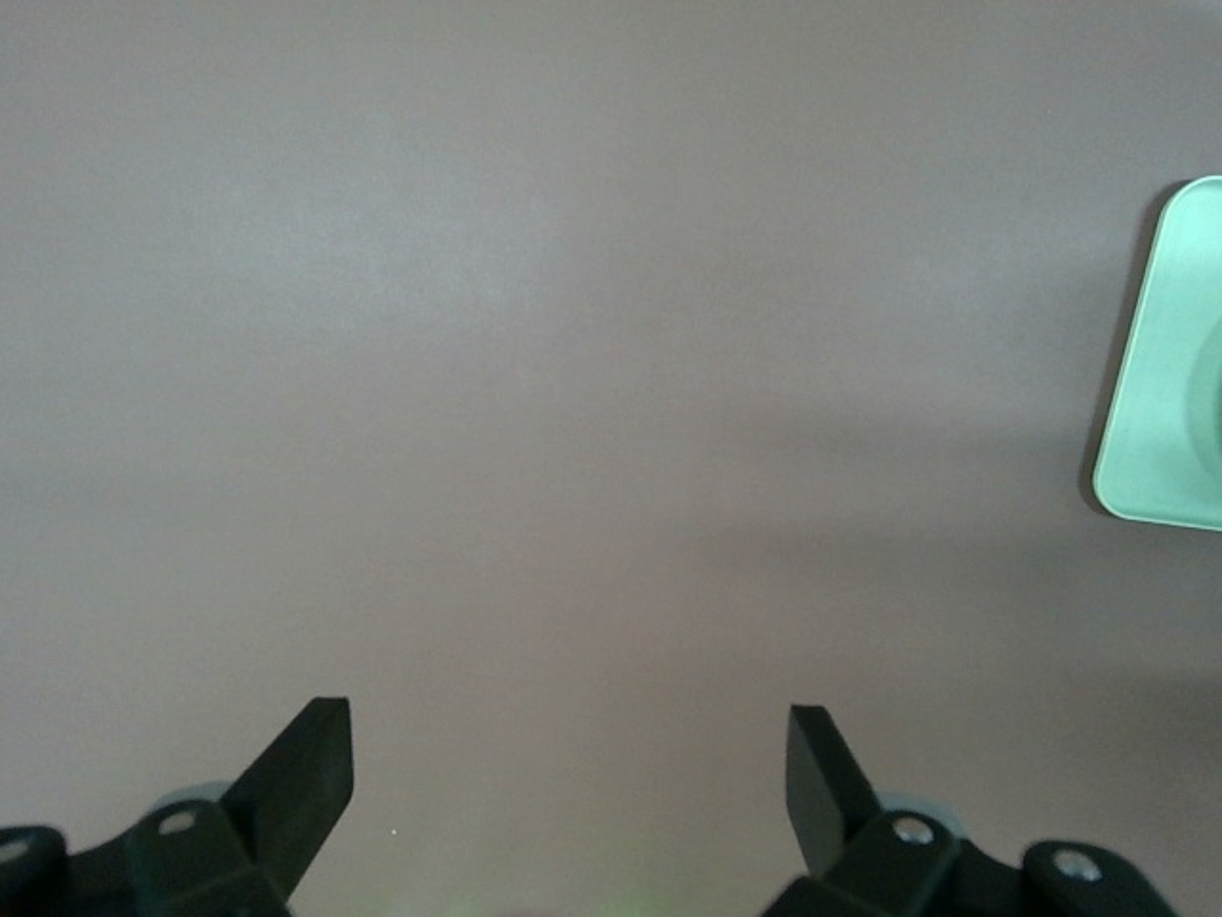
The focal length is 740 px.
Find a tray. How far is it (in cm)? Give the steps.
Pixel: (1169, 383)
Edges: (1156, 222), (1156, 522)
Apparent span = 522 - 222 = 300 px
Physical span ≈ 23.8 cm
Depth = focal length × physical span / apparent span = 740 × 23.8 / 300 = 58.7 cm
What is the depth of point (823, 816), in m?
0.123
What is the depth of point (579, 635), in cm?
63.2
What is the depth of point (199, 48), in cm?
55.4
